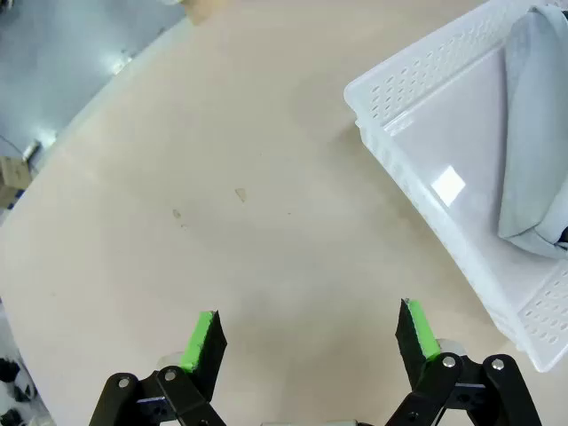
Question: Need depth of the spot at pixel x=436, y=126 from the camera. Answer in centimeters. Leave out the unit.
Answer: 23.8

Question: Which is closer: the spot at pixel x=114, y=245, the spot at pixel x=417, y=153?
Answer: spot at pixel x=417, y=153

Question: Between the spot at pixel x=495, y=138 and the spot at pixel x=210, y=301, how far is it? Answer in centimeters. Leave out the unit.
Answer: 27.8

